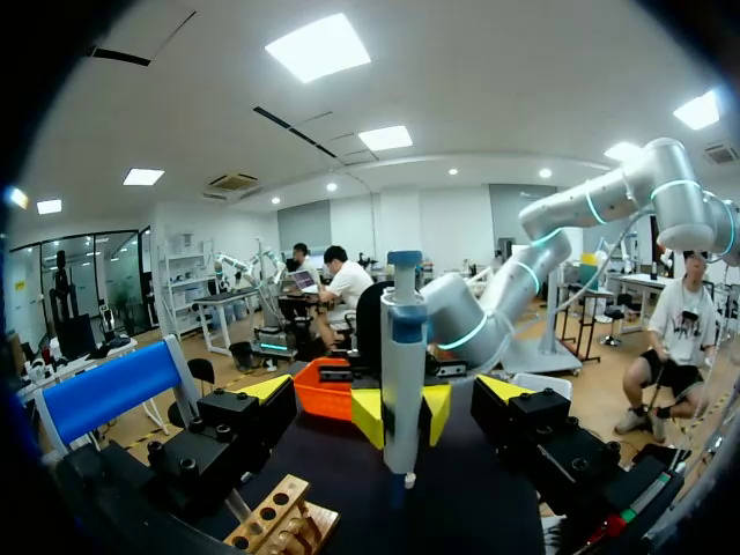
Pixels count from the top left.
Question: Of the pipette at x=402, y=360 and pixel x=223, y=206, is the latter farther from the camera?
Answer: Yep

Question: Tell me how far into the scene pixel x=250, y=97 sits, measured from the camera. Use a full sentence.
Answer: In camera coordinates, pixel x=250, y=97 has a depth of 1.43 m.

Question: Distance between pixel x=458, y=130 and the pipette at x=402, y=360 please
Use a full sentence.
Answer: The pipette at x=402, y=360 lies at a distance from pixel x=458, y=130 of about 3.32 m.

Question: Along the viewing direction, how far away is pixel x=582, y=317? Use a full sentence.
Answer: The distance from the camera to pixel x=582, y=317 is 1.72 m.

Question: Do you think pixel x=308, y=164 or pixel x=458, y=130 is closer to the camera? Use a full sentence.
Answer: Weighing pixel x=308, y=164 against pixel x=458, y=130 for camera distance, the nearer is pixel x=458, y=130.

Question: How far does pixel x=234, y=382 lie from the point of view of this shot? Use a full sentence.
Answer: Pixel x=234, y=382 sits 2.02 m from the camera.

